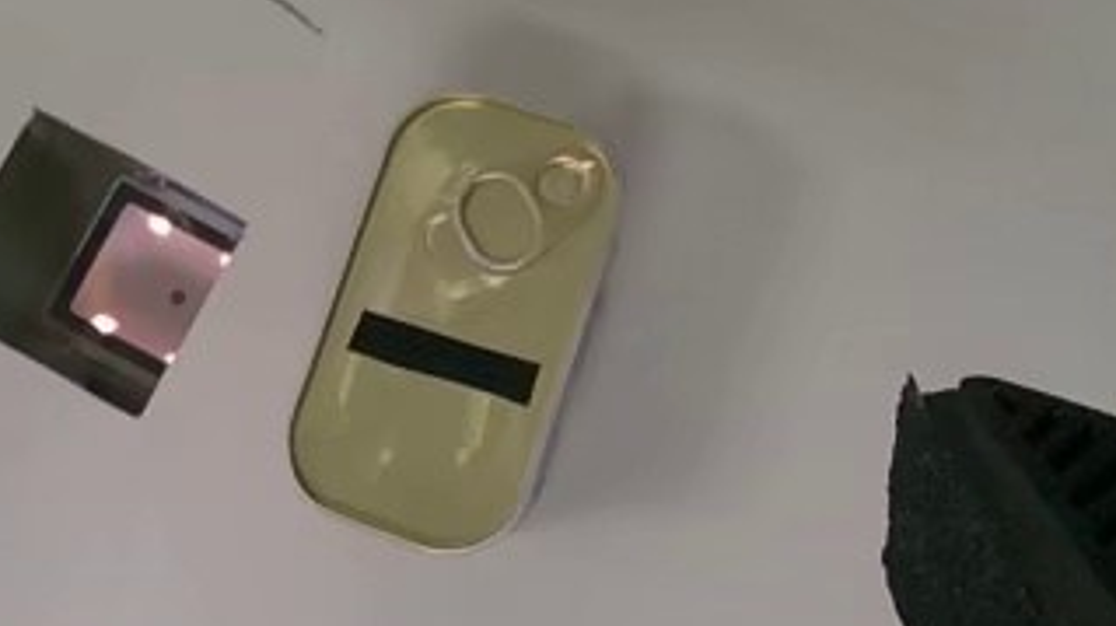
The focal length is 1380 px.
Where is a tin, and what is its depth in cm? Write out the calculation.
Pixel: (456, 285)
Edge pixels: (384, 534), (534, 112)
Size in pixels = sqrt((534 - 384)**2 + (534 - 112)**2) = 448 px
Actual size ~ 9.9 cm
Distance = focal length * actual size / size in pixels = 1380 * 9.9 / 448 = 30.5 cm
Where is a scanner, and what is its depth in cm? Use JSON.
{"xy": [103, 271], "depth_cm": 36.5}
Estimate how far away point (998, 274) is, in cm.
33.9
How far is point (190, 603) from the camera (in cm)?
34.9
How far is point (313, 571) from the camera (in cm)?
34.7
